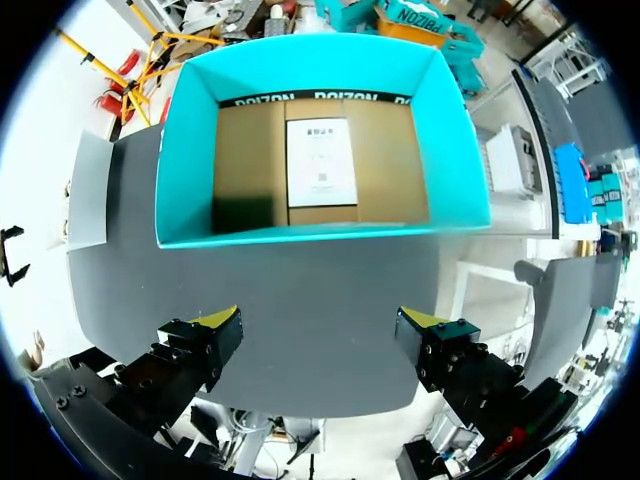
Question: I'm curious how wide the white sheet is. (in meters)
Answer: 0.114 m.

